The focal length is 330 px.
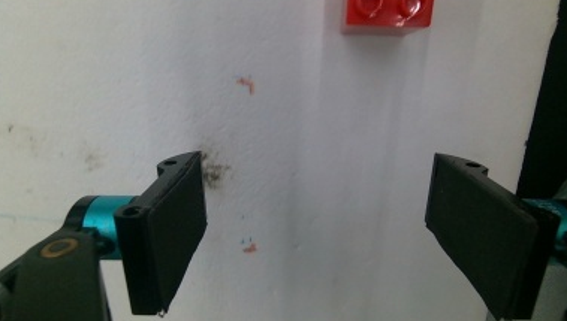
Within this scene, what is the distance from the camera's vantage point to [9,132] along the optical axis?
19.6 cm

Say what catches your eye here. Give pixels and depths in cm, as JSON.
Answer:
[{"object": "red toy brick", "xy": [389, 3], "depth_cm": 12.1}]

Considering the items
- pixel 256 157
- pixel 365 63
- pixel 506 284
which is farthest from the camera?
pixel 256 157

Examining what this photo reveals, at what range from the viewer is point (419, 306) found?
19.7 centimetres

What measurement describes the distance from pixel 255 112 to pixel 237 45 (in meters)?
0.036

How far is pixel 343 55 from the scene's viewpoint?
6.46 inches

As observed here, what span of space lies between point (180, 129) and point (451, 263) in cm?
17.4

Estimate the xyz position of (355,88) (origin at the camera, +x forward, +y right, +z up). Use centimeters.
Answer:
(16.8, 3.7, 3.7)

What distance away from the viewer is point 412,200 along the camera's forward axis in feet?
0.593

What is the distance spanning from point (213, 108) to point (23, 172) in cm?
13.3

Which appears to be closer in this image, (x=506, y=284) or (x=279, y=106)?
(x=506, y=284)

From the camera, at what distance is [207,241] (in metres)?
0.204

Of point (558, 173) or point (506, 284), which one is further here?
point (558, 173)

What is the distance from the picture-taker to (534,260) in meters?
0.066

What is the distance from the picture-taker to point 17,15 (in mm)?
176

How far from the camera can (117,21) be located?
0.563 ft

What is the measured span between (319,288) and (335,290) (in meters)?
0.010

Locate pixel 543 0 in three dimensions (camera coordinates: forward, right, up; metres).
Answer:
(0.147, 0.120, 0.074)
